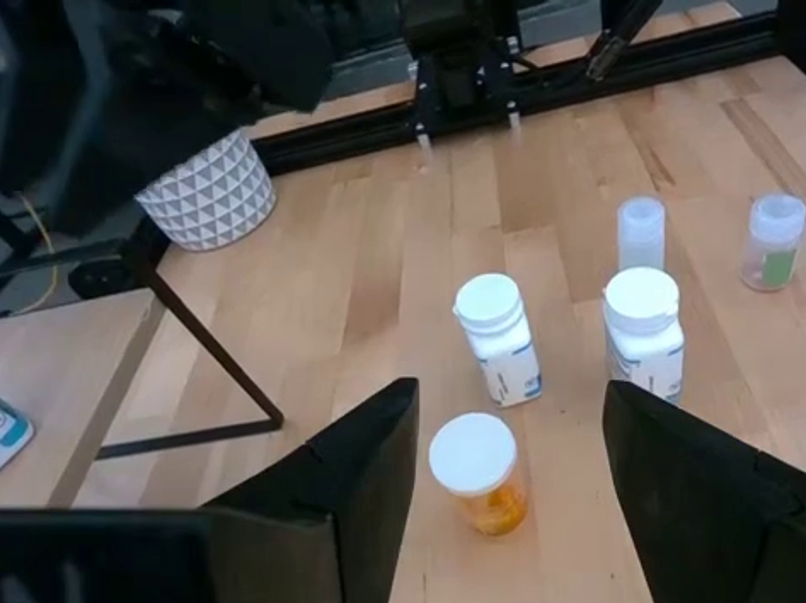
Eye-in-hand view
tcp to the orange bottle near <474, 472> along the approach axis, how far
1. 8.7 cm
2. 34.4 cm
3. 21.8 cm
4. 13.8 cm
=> 4. 13.8 cm
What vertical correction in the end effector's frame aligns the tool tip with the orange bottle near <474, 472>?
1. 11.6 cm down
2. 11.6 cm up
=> 1. 11.6 cm down
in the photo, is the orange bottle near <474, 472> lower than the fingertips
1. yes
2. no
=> 1. yes
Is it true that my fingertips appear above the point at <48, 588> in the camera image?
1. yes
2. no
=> 1. yes
